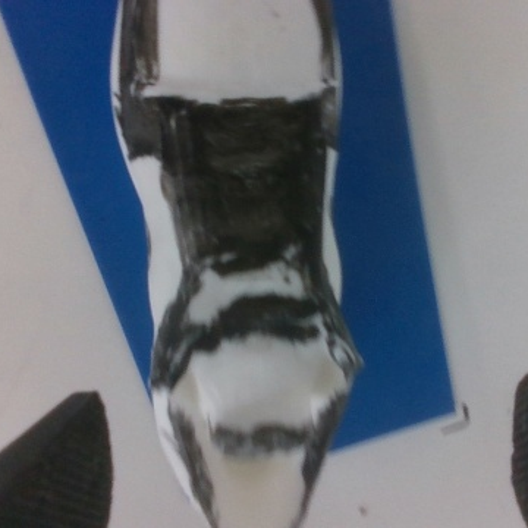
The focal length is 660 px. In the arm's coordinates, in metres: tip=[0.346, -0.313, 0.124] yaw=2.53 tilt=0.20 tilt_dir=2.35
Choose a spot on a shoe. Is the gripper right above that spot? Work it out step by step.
Shoe: at (242, 279)
Where the gripper would land: (300, 361)
Error right in the picture: about -0.009 m
Error up in the picture: about 0.014 m
Picture right, in the arm's axes = (cos(yaw), sin(yaw)) = (cos(2.53), sin(2.53)) = (-0.819, 0.574)
Picture up, in the arm's axes = (-sin(yaw), cos(yaw)) = (-0.574, -0.819)
Move = error right * picture right + error up * picture up = -0.009 * (-0.819, 0.574) + 0.014 * (-0.574, -0.819) = (-0.001, -0.017) m
Goal = tip + move = (0.346, -0.313) + (-0.001, -0.017) = (0.345, -0.330) m
Distance to move = sqrt((-0.001)^2 + (-0.017)^2) = 0.017 m
Lined up (within 0.02 m)? 0.017 < 0.02, so yes
